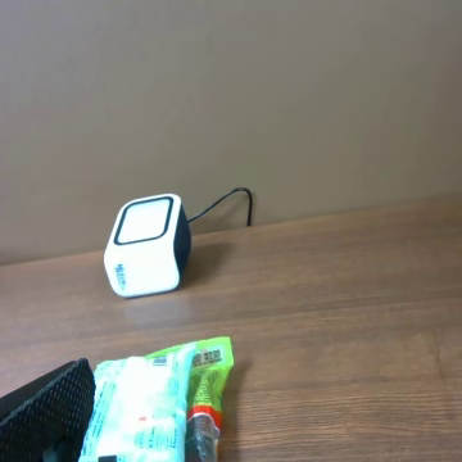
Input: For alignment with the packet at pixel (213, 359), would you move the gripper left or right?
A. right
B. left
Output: B
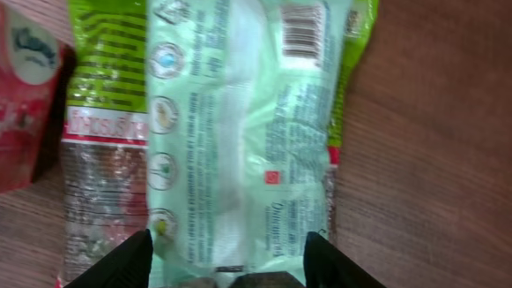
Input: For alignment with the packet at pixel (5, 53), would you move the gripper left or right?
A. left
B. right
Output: A
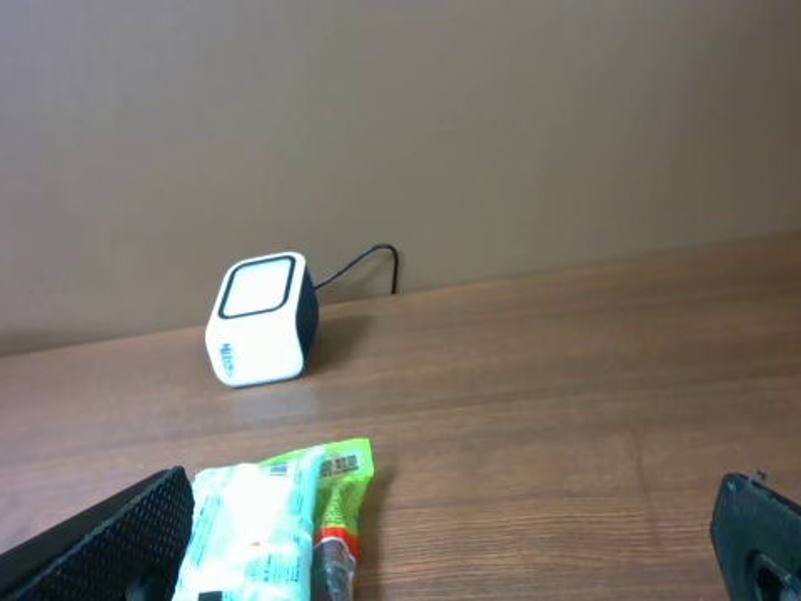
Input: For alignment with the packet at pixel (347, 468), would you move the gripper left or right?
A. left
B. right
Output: A
